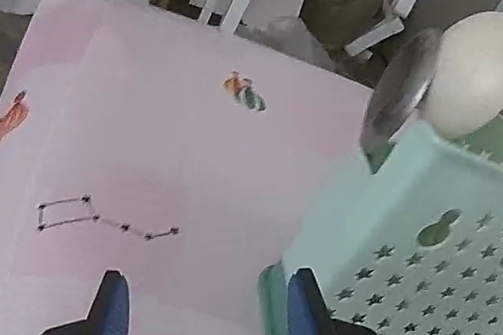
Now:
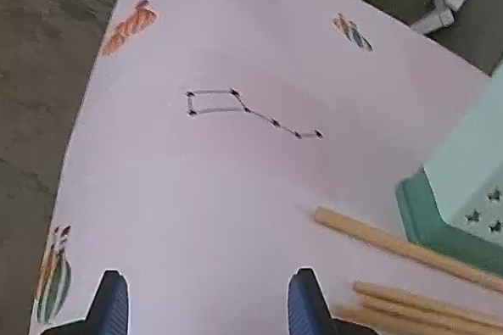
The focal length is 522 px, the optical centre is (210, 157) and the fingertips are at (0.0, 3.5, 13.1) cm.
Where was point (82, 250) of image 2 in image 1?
out of view
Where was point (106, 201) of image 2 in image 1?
out of view
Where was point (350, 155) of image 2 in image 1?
[210, 248]
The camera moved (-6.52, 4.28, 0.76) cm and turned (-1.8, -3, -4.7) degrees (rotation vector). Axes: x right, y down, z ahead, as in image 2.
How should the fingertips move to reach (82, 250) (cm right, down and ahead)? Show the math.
Match in image 1: out of view, so can't triangulate
Depth ≈ 21.0 cm
Right of the camera ≈ -5.3 cm
Down from the camera ≈ 3.9 cm
Offset = (right, down, depth) - fingertips = (-5.3, 3.9, 21.0) - (0.0, 3.5, 13.1) = (-5.3, 0.4, 7.9) cm
Between the fingers? no
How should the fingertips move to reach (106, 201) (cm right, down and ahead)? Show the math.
Match in image 1: out of view, so can't triangulate
Depth ≈ 21.3 cm
Right of the camera = (x - centre x) * depth / focal length = (106 - 210) * 21.3 / 522 = -4.2 cm
Down from the camera = (y - centre y) * depth / focal length = (201 - 157) * 21.3 / 522 = 1.8 cm
Offset = (right, down, depth) - fingertips = (-4.2, 1.8, 21.3) - (0.0, 3.5, 13.1) = (-4.2, -1.7, 8.2) cm
Between the fingers? no
